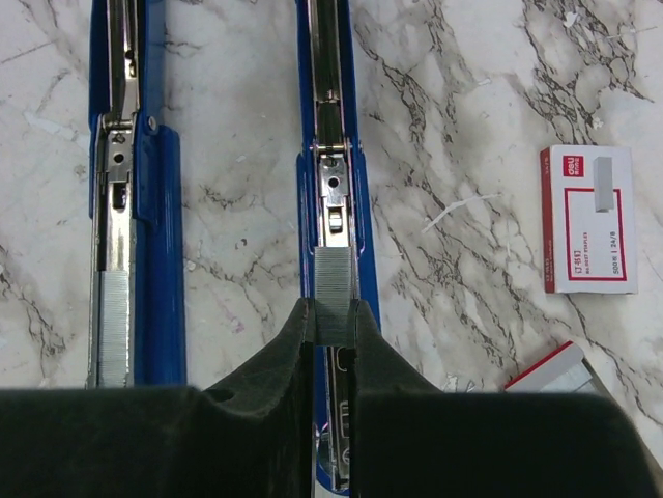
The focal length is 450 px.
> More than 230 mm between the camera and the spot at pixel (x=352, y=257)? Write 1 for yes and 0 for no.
0
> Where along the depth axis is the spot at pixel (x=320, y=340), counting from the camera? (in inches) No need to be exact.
4 in.
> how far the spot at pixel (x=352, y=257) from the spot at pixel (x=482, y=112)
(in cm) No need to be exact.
10 cm.
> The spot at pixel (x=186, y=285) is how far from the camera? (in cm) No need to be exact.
21 cm.
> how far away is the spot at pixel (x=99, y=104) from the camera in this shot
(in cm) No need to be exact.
19 cm.
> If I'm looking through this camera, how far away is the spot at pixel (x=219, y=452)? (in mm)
37 mm.
